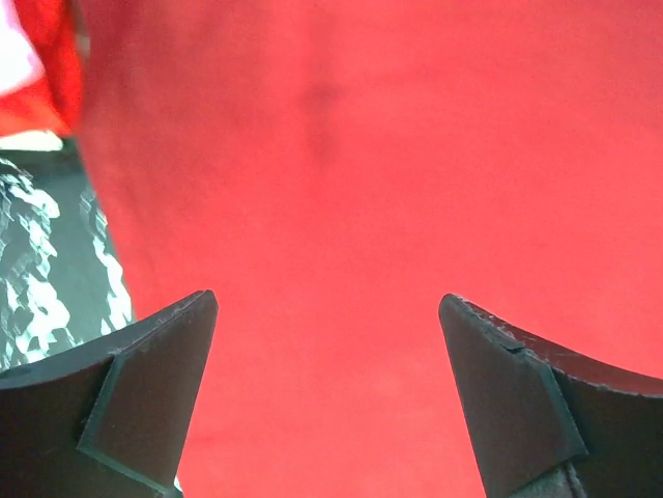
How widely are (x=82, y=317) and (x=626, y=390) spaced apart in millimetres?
333

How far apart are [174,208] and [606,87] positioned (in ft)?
1.064

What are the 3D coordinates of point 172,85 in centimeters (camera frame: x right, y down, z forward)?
(-10.8, -11.3, 27.1)

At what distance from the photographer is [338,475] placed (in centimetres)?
34.2

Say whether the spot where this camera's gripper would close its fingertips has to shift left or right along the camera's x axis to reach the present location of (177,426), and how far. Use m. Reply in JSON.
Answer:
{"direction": "left", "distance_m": 0.042}

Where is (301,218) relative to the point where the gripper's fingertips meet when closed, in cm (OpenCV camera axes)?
(-2.1, -4.4, 14.6)

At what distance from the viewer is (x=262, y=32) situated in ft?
0.878

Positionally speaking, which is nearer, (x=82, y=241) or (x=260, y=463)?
(x=82, y=241)

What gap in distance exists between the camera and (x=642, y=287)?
1.068 feet

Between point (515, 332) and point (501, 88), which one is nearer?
point (515, 332)

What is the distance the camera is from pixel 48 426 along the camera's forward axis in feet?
0.203

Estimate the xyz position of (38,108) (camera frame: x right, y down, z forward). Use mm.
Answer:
(-140, -69, 190)

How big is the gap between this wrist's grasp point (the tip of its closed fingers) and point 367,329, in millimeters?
173

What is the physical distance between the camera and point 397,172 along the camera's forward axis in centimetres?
29.3

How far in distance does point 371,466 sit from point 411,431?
4.7cm

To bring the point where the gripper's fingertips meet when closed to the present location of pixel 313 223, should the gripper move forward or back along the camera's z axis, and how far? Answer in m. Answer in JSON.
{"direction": "forward", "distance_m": 0.147}

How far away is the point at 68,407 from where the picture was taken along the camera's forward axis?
6.7 centimetres

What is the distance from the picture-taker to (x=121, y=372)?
0.083 metres

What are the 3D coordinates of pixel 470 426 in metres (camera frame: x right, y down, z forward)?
(0.042, 0.053, 0.121)

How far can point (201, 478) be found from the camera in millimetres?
334

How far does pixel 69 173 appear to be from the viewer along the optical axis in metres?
0.277

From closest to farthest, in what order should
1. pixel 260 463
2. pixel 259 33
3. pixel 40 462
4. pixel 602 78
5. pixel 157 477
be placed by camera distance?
pixel 40 462 < pixel 157 477 < pixel 259 33 < pixel 602 78 < pixel 260 463

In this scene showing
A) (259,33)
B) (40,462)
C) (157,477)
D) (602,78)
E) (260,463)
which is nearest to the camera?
(40,462)

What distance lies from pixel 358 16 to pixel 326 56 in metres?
0.034

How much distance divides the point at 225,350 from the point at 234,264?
0.069m

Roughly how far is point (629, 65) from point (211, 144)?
304mm
